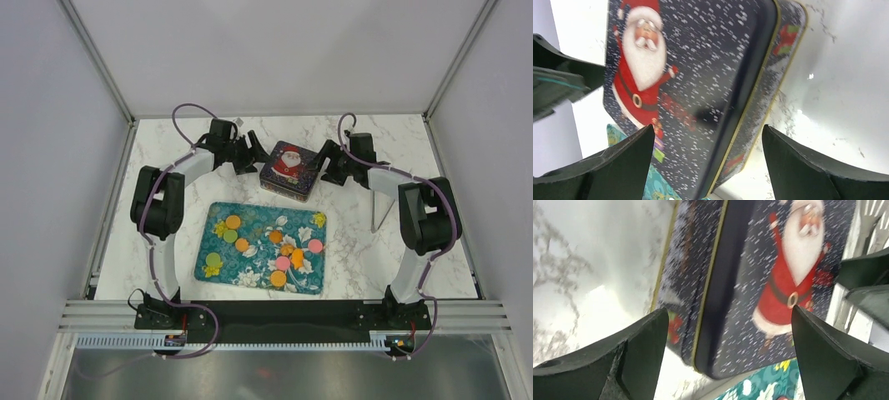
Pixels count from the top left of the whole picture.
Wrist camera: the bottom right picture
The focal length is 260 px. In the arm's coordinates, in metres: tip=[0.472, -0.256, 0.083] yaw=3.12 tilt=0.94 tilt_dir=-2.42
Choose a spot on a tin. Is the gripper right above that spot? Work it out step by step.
Tin: pixel (781, 253)
Going straight down, the gripper lands at: (714, 307)
Gap right in the image: about 0.052 m
Gap up in the image: about 0.027 m
Image right, in the arm's axes = (cos(yaw), sin(yaw)) = (cos(3.12), sin(3.12)) = (-1.000, 0.022)
Image up, in the arm's axes = (-sin(yaw), cos(yaw)) = (-0.022, -1.000)
Move = gap right * image right + gap up * image up = 0.052 * (-1.000, 0.022) + 0.027 * (-0.022, -1.000) = (-0.053, -0.026) m
Goal = tip + move = (0.472, -0.256) + (-0.053, -0.026) = (0.419, -0.282) m
Length of the move = sqrt((-0.053)^2 + (-0.026)^2) = 0.059 m
Lined up (within 0.02 m)? 0.059 >= 0.02, so no
